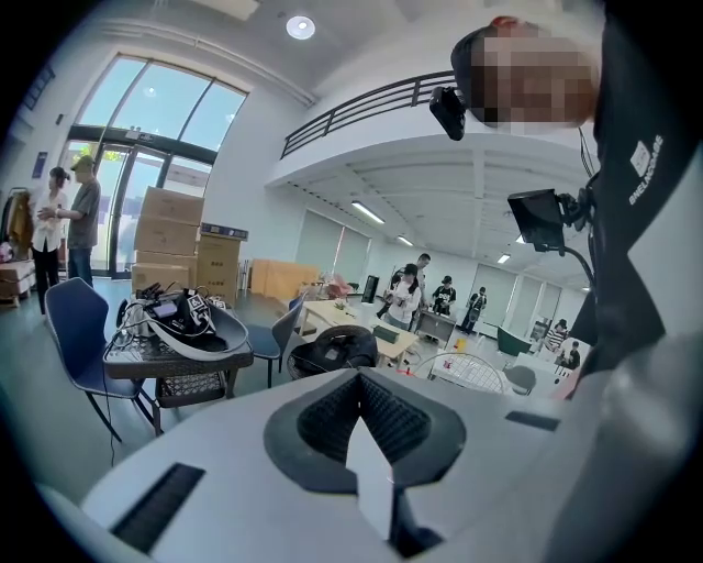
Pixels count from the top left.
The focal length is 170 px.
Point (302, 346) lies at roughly 111 cm from the camera.
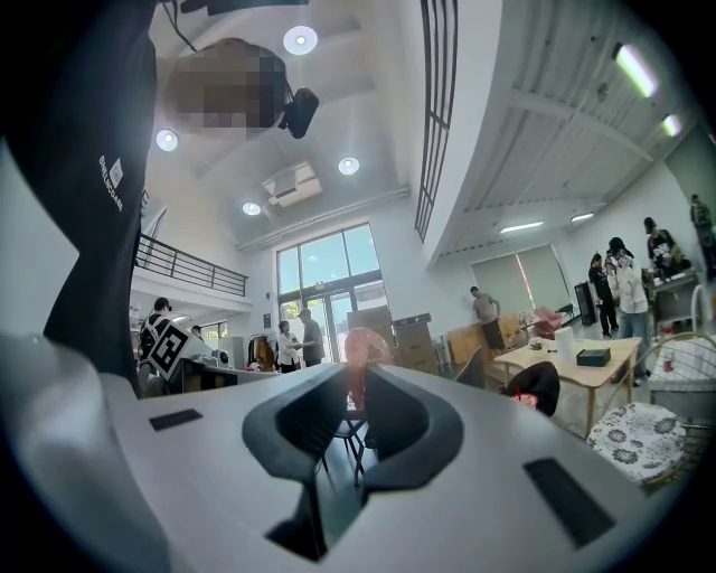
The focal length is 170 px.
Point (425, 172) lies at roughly 262 cm from the camera.
